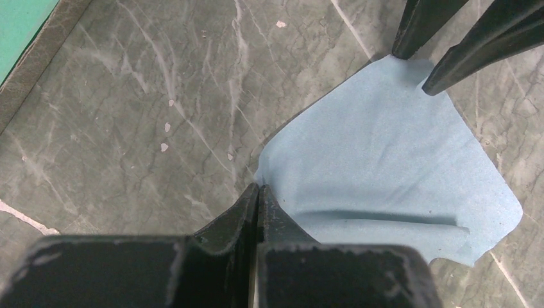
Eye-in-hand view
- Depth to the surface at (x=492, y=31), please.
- 0.105 metres
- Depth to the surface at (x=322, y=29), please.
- 0.157 metres
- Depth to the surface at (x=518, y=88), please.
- 0.170 metres
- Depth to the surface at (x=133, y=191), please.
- 0.147 metres
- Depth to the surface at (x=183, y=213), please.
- 0.150 metres
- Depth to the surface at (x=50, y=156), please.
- 0.143 metres
